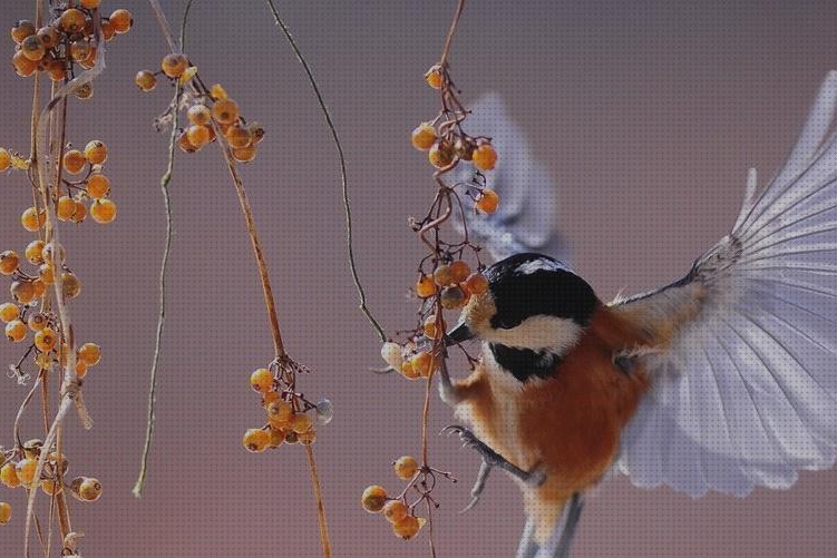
length the thin stem seen at (x=162, y=304) please
I need it in mm.
approx. 130mm
camera to the berry cluster seen at (x=429, y=345) distance pls
I need it in mm.
approx. 574mm
